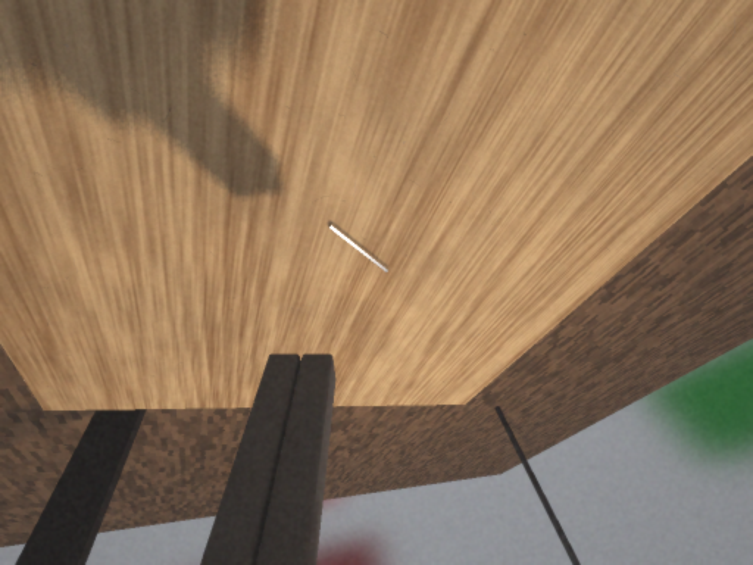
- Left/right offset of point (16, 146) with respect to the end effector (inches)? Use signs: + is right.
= -5
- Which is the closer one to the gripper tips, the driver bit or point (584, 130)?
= driver bit
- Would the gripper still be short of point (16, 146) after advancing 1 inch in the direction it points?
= yes
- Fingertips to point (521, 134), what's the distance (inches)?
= 7
